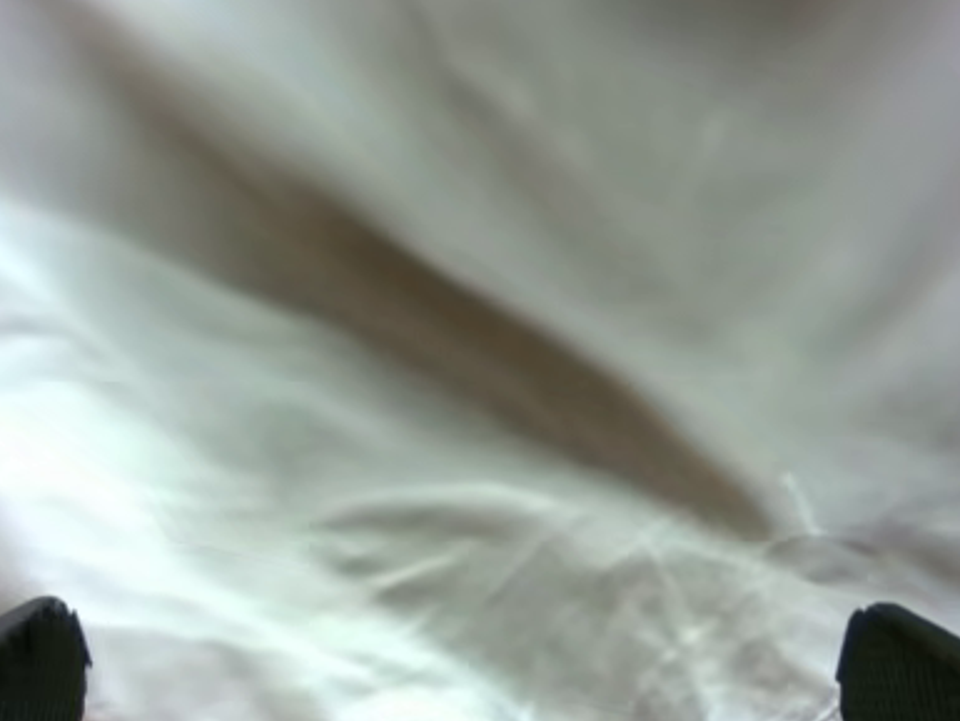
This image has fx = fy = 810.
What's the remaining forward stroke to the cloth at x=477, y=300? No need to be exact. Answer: 5 centimeters
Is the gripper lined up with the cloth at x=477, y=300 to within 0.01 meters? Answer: nope
